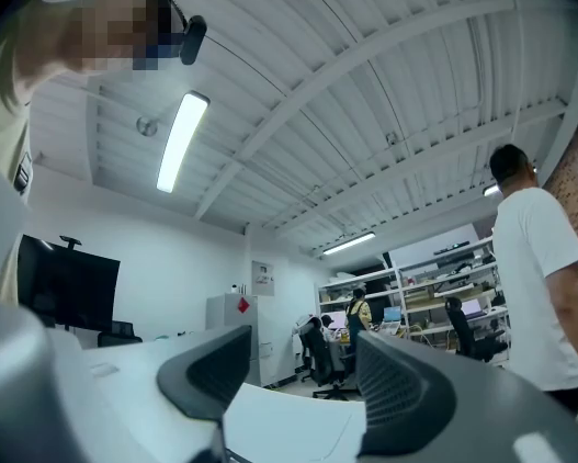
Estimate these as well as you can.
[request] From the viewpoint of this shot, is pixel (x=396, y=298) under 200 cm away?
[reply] no
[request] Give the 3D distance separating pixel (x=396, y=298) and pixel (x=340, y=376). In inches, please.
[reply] approx 98.5 in
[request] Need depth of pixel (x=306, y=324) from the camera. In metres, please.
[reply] Estimated at 1.959 m.
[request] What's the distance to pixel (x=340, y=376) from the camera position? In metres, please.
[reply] 1.463 m.
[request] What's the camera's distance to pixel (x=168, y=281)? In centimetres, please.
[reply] Estimated at 237.3 cm.
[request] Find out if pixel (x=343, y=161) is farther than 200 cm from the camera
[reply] yes
